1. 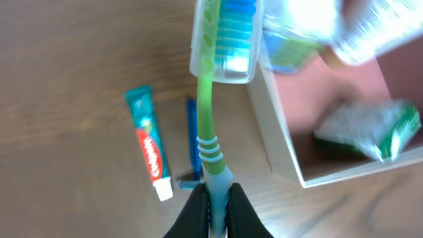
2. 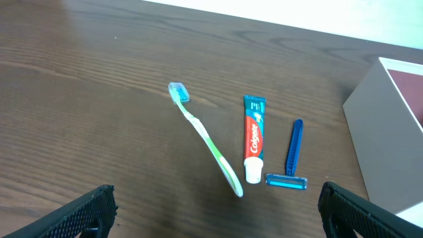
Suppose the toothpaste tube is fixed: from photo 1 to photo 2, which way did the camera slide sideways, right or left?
Left
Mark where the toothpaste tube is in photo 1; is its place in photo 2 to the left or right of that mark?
Right
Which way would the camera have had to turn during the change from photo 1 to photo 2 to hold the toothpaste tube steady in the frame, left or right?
Right
